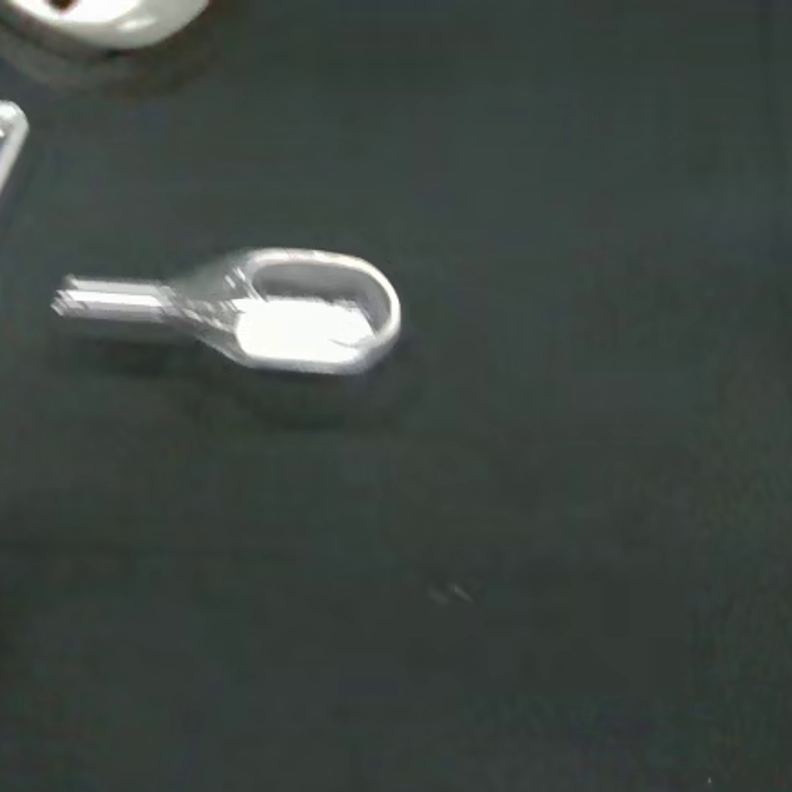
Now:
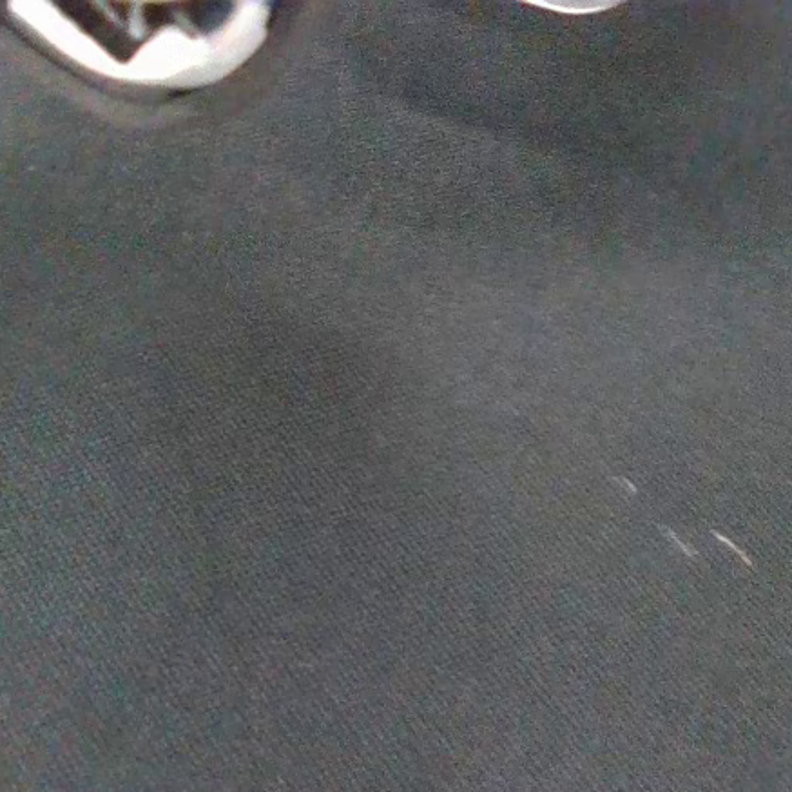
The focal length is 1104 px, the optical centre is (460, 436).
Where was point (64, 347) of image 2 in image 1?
[162, 574]
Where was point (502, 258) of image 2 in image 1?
[349, 488]
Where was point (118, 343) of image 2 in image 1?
[185, 567]
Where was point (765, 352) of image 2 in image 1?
[474, 504]
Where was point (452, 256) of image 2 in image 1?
[326, 493]
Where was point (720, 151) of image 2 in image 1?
[441, 416]
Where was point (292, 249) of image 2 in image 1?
[254, 507]
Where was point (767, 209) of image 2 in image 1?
[466, 438]
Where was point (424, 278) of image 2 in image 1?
[316, 506]
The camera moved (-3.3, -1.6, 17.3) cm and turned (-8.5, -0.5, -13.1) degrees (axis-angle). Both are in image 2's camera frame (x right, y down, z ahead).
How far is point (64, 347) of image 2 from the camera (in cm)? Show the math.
In image 1: (162, 574)
Lens distortion: small
Corrected for the turn = (162, 574) rotated by (8.5, 0.5, 13.1) degrees = (168, 341)
Disparity in x = 168 − 64 = 104 px
Pixels from centre = 168 − 460 = -292 px
Depth = (focal length × move right − pixels from centre × move ahead) / disparity = (1104 × (-3.3) − (-292) × 17.3) / 104 = (-3643.2 − (-5051.6)) / 104 = 1408.4 / 104 = 13.5 cm
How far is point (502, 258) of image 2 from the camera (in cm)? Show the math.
In image 1: (349, 488)
Lens distortion: small
Corrected for the turn = (349, 488) rotated by (8.5, 0.5, 13.1) degrees = (368, 300)
Disparity in x = 368 − 502 = -134 px
Pixels from centre = 368 − 460 = -92 px
Depth = (focal length × move right − pixels from centre × move ahead) / disparity = (1104 × (-3.3) − (-92) × 17.3) / (-134) = (-3643.2 − (-1591.6)) / (-134) = -2051.6 / (-134) = 15.3 cm
